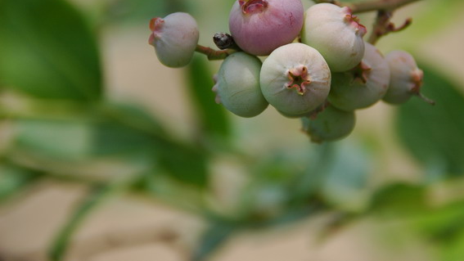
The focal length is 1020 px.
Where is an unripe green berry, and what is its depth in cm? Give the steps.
Pixel: (295, 79)
Opposite edges: (287, 44), (303, 114)
Apparent size = √((303 - 287)² + (114 - 44)²) = 72 px
Physical size ≈ 1.2 cm
Depth = focal length · physical size / apparent size = 1020 · 1.2 / 72 = 17.0 cm
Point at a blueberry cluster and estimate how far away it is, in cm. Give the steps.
Pixel: (294, 65)
Opposite edges: (151, 28), (419, 89)
Apparent size = √((419 - 151)² + (89 - 28)²) = 275 px
Physical size ≈ 4.7 cm
Depth = focal length · physical size / apparent size = 1020 · 4.7 / 275 = 17.4 cm
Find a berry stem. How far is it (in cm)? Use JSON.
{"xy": [213, 52], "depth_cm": 17.6}
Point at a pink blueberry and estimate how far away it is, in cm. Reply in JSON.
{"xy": [266, 18], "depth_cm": 17.1}
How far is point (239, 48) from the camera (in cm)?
17.8
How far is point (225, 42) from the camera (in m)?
0.175
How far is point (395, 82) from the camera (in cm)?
18.9
